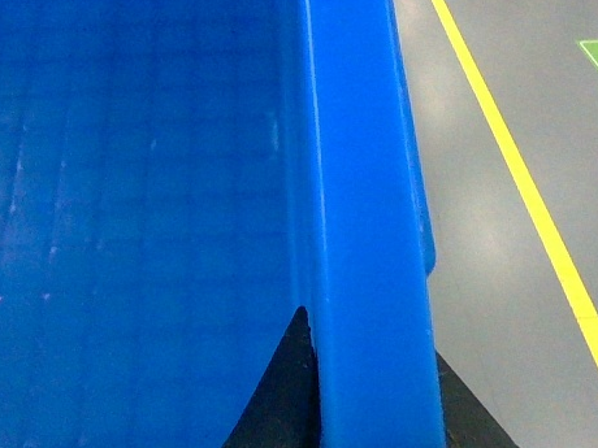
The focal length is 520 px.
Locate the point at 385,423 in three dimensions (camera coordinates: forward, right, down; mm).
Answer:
(69, 11, 26)

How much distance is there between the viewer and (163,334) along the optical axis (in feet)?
0.741

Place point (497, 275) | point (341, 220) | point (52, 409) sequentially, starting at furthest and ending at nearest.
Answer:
point (497, 275) > point (52, 409) > point (341, 220)

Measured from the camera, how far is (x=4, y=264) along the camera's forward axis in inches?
9.36

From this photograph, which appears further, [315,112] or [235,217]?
[235,217]

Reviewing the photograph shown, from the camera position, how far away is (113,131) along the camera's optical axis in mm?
261

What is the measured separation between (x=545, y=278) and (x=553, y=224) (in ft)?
0.621

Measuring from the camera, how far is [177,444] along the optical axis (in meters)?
0.211

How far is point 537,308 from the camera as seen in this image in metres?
1.272

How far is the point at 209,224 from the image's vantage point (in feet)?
0.799

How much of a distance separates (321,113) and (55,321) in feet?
0.633

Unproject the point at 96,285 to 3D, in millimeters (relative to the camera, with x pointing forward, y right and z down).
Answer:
(234, -90, 27)

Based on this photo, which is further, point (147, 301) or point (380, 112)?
point (147, 301)

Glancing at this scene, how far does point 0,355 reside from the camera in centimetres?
22.3

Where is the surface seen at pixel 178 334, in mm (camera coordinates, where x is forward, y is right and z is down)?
(226, -52, 47)

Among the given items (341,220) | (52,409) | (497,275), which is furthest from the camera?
(497,275)

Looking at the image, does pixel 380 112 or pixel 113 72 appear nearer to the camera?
pixel 380 112

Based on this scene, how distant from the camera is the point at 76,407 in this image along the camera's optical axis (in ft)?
0.707

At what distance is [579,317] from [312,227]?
138.6cm

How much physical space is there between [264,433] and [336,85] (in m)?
0.052

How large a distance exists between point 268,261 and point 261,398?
16.7cm

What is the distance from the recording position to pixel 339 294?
74mm

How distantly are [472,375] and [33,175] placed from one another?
1.105m
